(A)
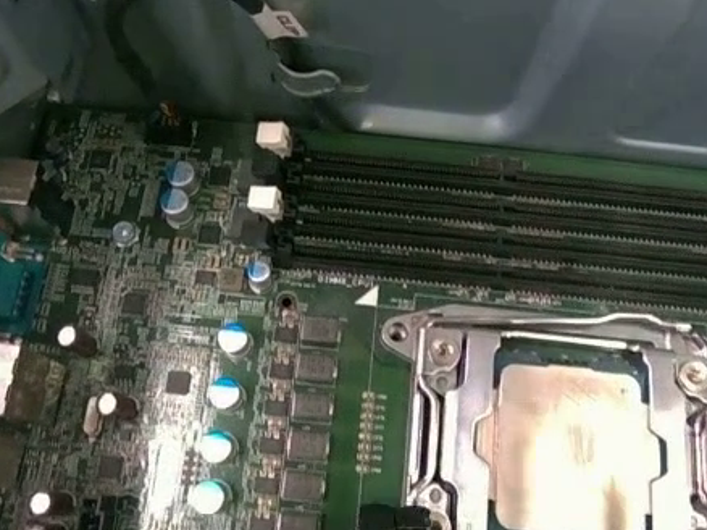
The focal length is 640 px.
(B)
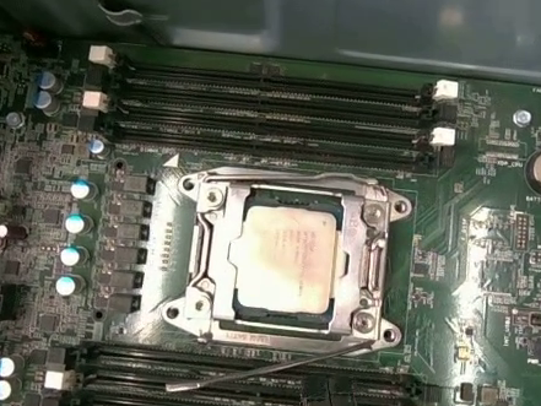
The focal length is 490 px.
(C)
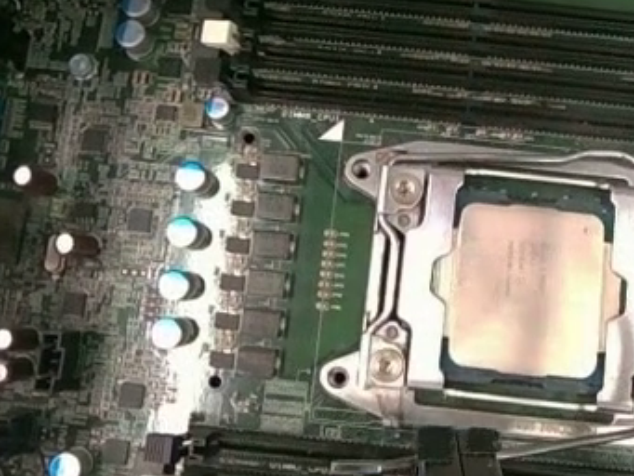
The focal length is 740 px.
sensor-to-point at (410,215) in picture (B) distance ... 21.2 cm
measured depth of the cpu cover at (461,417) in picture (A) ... 16.8 cm
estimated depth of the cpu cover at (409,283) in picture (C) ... 19.4 cm
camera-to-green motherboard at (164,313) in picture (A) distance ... 18.0 cm
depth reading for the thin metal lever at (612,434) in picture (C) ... 18.8 cm
